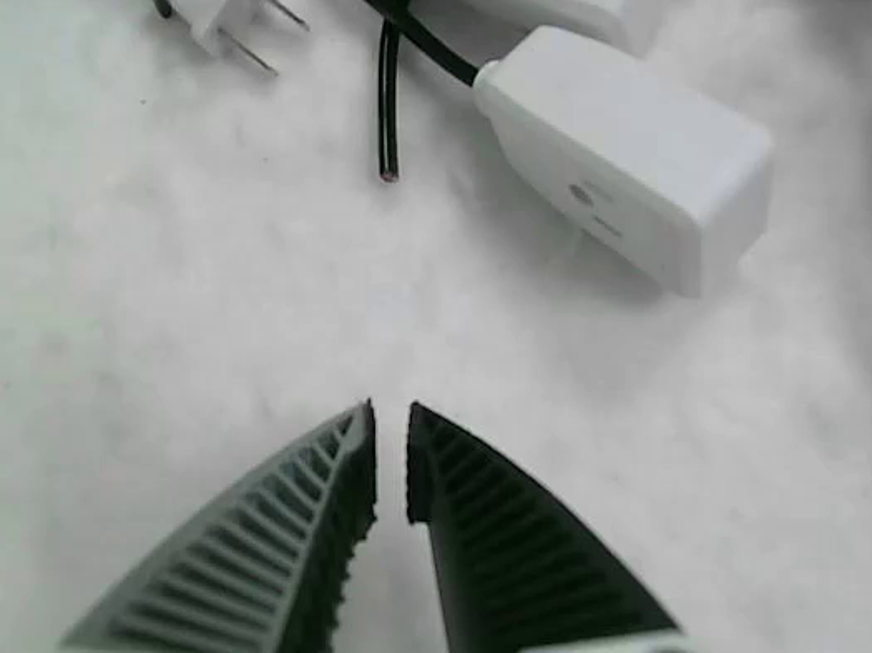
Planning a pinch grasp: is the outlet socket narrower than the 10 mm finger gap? No
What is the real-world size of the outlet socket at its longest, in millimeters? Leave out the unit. 53
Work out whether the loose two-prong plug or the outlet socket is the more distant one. loose two-prong plug
